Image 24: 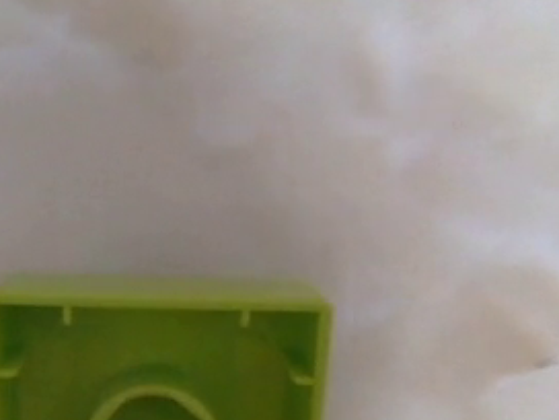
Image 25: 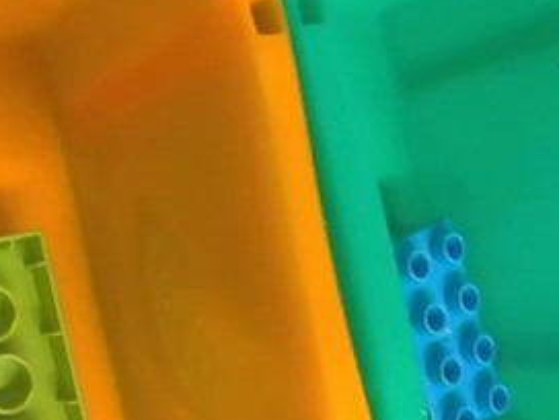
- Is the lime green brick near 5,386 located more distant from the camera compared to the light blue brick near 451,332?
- No.
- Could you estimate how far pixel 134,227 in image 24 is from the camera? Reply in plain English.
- It's roughly 0.090 metres from the lens.
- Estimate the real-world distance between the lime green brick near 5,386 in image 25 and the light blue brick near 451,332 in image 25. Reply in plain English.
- Roughly 0.133 metres.
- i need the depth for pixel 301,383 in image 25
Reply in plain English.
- 0.145 metres, roughly.
